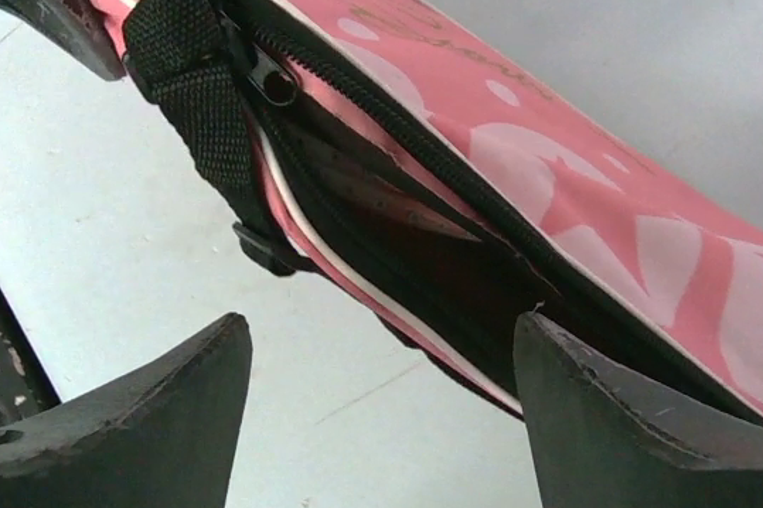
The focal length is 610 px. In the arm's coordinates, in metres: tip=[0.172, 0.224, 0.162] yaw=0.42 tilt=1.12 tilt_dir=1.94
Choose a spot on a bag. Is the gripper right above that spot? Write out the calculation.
Bag: pixel (415, 177)
Going straight down, the gripper lands at: (346, 360)
Offset right in the picture ≈ 0.009 m
Offset up in the picture ≈ 0.037 m
Picture right, in the arm's axes = (cos(yaw), sin(yaw)) = (cos(0.42), sin(0.42)) = (0.913, 0.408)
Picture up, in the arm's axes = (-sin(yaw), cos(yaw)) = (-0.408, 0.913)
Move = offset right × picture right + offset up × picture up = 0.009 × (0.913, 0.408) + 0.037 × (-0.408, 0.913) = (-0.007, 0.037) m
Goal = tip + move = (0.172, 0.224) + (-0.007, 0.037) = (0.165, 0.261) m
Length of the move = √((-0.007)² + 0.037²) = 0.038 m
Lined up (within 0.02 m)? 0.038 ≥ 0.02, so no
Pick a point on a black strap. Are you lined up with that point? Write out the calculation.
Black strap: pixel (179, 61)
Going straight down, the gripper lands at: (346, 360)
Offset right in the picture ≈ -0.046 m
Offset up in the picture ≈ 0.053 m
Picture right, in the arm's axes = (cos(yaw), sin(yaw)) = (cos(0.42), sin(0.42)) = (0.913, 0.408)
Picture up, in the arm's axes = (-sin(yaw), cos(yaw)) = (-0.408, 0.913)
Move = offset right × picture right + offset up × picture up = -0.046 × (0.913, 0.408) + 0.053 × (-0.408, 0.913) = (-0.064, 0.030) m
Goal = tip + move = (0.172, 0.224) + (-0.064, 0.030) = (0.108, 0.254) m
Length of the move = √((-0.064)² + 0.030²) = 0.071 m
Lined up (within 0.02 m)? 0.071 ≥ 0.02, so no
